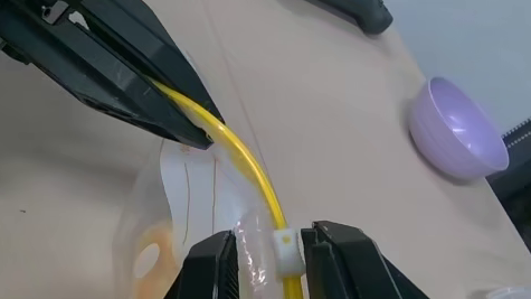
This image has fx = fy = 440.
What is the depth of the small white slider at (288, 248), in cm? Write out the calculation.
True span ≈ 1.1 cm
Edges: (286, 229), (292, 277)
Span in pixels = √((292 − 286)² + (277 − 229)²) = 48 px
Distance = focal length × true span / span in pixels = 440 × 1.1 / 48 = 10.1 cm
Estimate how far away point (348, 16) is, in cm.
60.9
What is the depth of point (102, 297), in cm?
21.5
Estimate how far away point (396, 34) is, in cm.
69.4
